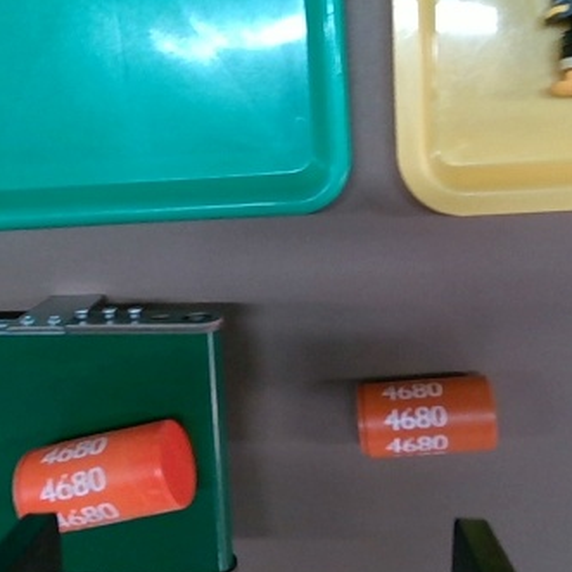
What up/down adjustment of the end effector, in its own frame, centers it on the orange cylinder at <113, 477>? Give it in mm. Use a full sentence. The up/down move of the end effector in its own frame that lines it up with the orange cylinder at <113, 477> is 55 millimeters down.
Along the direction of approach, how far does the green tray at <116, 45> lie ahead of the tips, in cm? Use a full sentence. Only counting the approach direction, the green tray at <116, 45> is forward of the fingertip plane by 23.8 centimeters.
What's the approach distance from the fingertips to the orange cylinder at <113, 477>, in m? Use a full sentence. Moving straight along its axis, the tool tip reaches the level of the orange cylinder at <113, 477> after 0.170 meters.
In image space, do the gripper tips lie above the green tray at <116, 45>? No.
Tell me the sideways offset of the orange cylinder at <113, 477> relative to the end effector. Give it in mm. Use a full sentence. Seen from the wrist camera, the orange cylinder at <113, 477> is offset from the fingertips by 86 millimeters to the left.
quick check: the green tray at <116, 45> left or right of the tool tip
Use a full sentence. Compared with the jaws, the green tray at <116, 45> is off to the left.
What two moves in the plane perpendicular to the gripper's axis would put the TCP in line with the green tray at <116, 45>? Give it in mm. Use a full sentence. The sideways and vertical offset from the gripper's axis to the green tray at <116, 45> is 95 millimeters to the left and 173 millimeters up.
